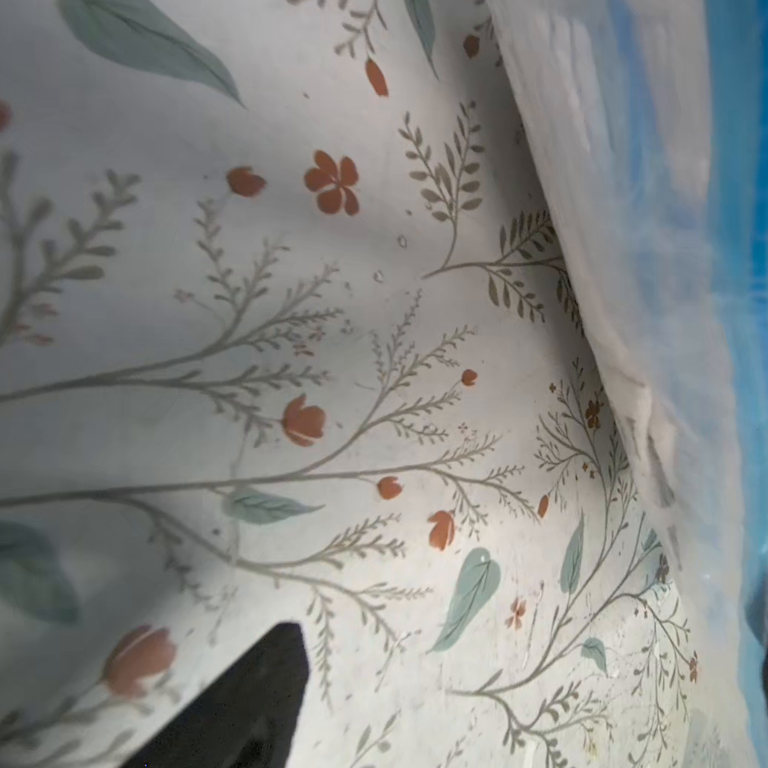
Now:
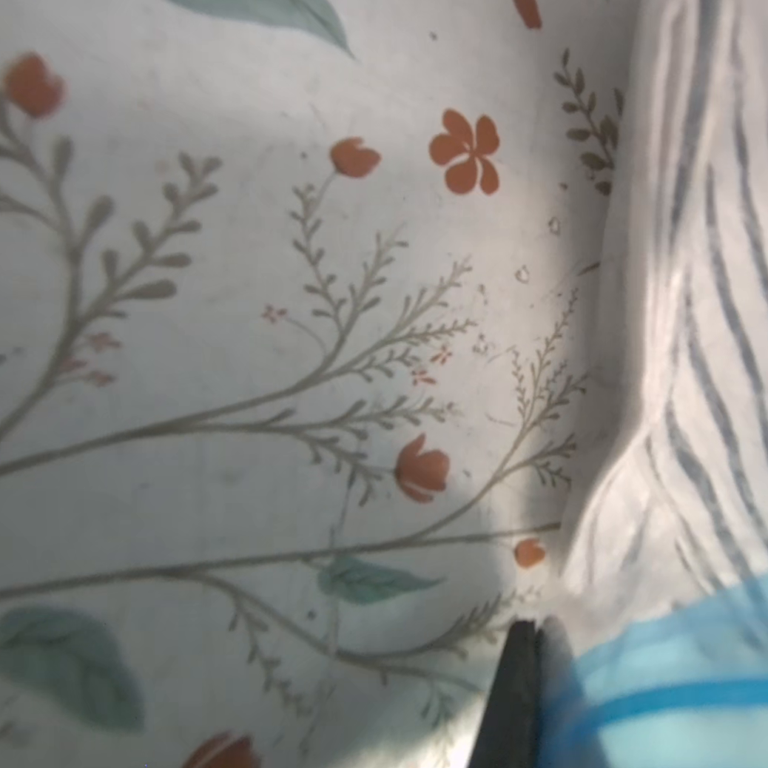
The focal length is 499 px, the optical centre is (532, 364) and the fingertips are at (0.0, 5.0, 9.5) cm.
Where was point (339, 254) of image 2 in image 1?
[235, 253]
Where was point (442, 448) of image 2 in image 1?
[319, 405]
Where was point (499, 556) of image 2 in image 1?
[366, 489]
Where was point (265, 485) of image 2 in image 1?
[178, 428]
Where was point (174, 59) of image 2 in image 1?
[101, 98]
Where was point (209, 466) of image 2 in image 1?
[132, 411]
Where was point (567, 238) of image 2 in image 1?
[412, 251]
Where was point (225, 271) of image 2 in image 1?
[143, 261]
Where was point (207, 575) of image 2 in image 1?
[131, 498]
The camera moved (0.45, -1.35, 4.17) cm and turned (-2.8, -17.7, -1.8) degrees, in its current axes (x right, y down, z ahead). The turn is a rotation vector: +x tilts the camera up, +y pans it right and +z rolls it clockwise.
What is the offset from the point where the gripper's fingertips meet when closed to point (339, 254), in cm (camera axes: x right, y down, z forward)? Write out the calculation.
Same point in image 1: (235, 253)
Lens distortion: small
Without the rotation = (235, 253) rotated by (2.8, 17.7, 1.8) degrees = (418, 236)
Shift in x = 418 - 339 = 79 px
Pixels from centre = 418 - 532 = -114 px
Depth = (focal length × move right - pixels from centre × move ahead) / shift = (499 × 0.45 - (-114) × 4.17) / 79 = (224.55 - (-475.38)) / 79 = 699.93 / 79 = 8.9 cm
Right of the camera ≈ -3.4 cm
Down from the camera ≈ -1.8 cm
Offset = (right, down, depth) - fingertips = (-3.4, -1.8, 8.9) - (0.0, 5.0, 9.5) = (-3.4, -6.8, -0.6) cm
Would the fingertips close on that exact spot? no
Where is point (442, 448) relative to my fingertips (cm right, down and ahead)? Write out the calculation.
Same point in image 1: (319, 405)
Lens distortion: small
Without the rotation = (319, 405) rotated by (2.8, 17.7, 1.8) degrees = (484, 374)
Shift in y = 374 - 448 = -74 px
Pixels from centre = 374 - 364 = 10 px
Depth = (focal length × move down - pixels from centre × move ahead) / shift = (499 × (-1.35) - 10 × 4.17) / (-74) = (-673.65 - 41.7) / (-74) = -715.35 / (-74) = 9.7 cm
Right of the camera = (x - centre x) × depth / focal length = (442 - 532) × 9.7 / 499 = -1.7 cm
Down from the camera = (y - centre y) × depth / focal length = (448 - 364) × 9.7 / 499 = 1.6 cm
Offset = (right, down, depth) - fingertips = (-1.7, 1.6, 9.7) - (0.0, 5.0, 9.5) = (-1.7, -3.4, 0.2) cm
Would the fingertips close on that exact spot? no
